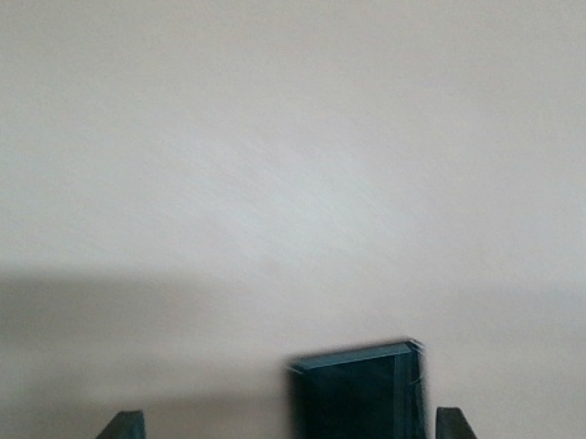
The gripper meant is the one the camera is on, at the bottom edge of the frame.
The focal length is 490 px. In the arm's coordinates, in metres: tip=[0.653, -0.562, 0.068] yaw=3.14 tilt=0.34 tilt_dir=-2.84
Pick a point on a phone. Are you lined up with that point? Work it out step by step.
Phone: at (361, 437)
Spot straight below the gripper: (252, 364)
Gap right in the picture ≈ 0.055 m
Gap up in the picture ≈ -0.043 m
Picture right, in the arm's axes = (cos(yaw), sin(yaw)) = (cos(3.14), sin(3.14)) = (-1.000, 0.002)
Picture up, in the arm's axes = (-sin(yaw), cos(yaw)) = (-0.002, -1.000)
Move = gap right × picture right + gap up × picture up = 0.055 × (-1.000, 0.002) + (-0.043) × (-0.002, -1.000) = (-0.055, 0.043) m
Target = tip + move = (0.653, -0.562) + (-0.055, 0.043) = (0.598, -0.519) m
Distance to move = √((-0.055)² + 0.043²) = 0.070 m
Lined up (within 0.02 m)? 0.070 ≥ 0.02, so no
